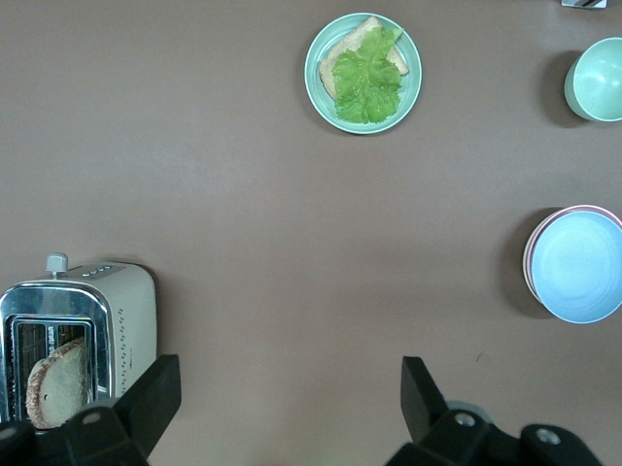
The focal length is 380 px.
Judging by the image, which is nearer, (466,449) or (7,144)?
(466,449)

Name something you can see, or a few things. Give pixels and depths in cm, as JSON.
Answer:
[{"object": "blue plate", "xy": [578, 267], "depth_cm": 69.4}]

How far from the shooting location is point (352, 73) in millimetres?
622

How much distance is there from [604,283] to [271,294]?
0.620 metres

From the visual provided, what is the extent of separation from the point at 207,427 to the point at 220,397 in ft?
0.212

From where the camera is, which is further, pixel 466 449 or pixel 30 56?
pixel 30 56

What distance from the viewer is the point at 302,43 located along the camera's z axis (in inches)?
25.38

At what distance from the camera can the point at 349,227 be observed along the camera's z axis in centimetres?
67.8

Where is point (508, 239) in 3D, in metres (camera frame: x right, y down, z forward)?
(0.360, 0.004, 0.693)

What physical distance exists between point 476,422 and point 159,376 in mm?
103

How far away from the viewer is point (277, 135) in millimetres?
657

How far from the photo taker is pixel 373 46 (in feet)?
2.036

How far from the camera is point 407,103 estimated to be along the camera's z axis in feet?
2.113

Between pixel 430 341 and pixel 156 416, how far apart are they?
0.651 metres

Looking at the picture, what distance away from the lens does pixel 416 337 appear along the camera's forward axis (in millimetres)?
703

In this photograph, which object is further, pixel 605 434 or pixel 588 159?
pixel 605 434

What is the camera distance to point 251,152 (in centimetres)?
65.8

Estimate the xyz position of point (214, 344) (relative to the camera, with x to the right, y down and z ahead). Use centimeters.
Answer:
(-18.3, 19.6, 68.9)
